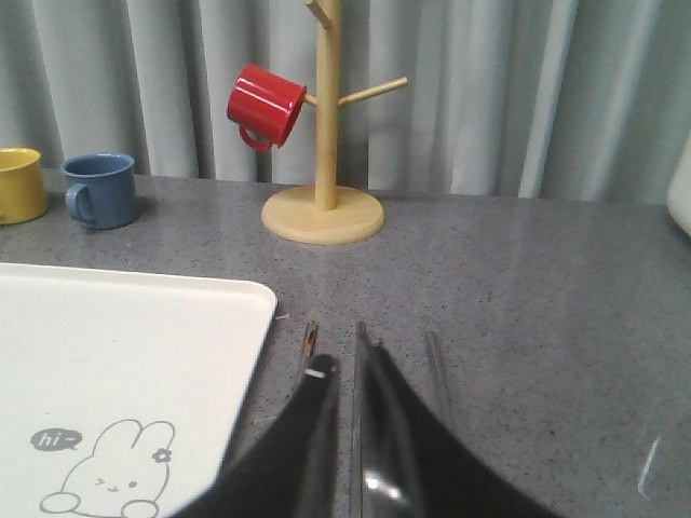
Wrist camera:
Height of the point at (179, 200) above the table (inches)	0.0
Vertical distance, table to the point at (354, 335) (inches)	0.0
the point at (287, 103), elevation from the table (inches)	5.4
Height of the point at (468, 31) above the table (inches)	7.9
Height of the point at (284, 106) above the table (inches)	5.3
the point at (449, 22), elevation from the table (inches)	8.2
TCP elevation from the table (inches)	7.7
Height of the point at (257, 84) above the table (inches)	6.0
